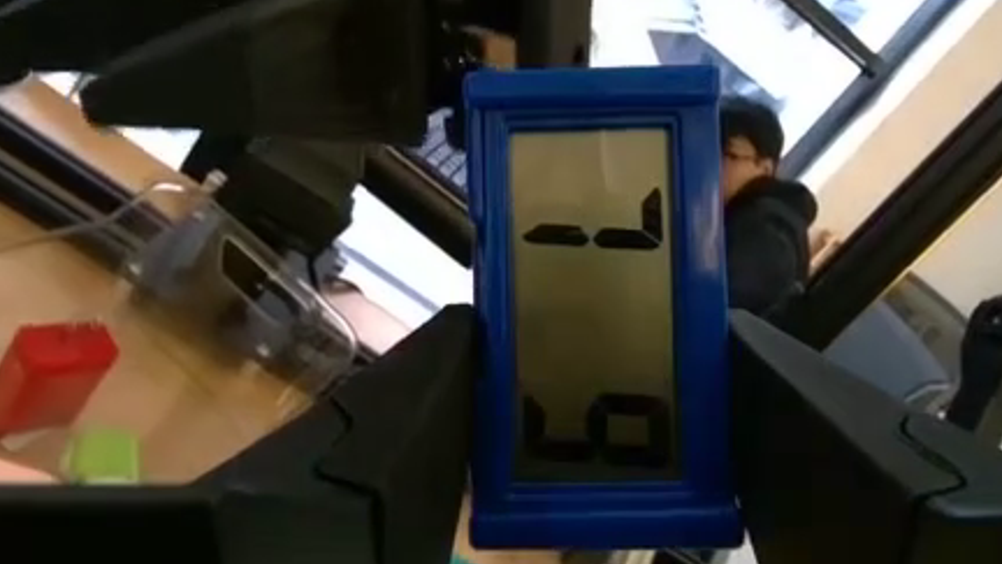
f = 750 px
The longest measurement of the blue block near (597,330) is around 6.0 cm.
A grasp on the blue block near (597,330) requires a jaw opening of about 3.2 cm.
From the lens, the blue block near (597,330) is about 9.6 cm away.
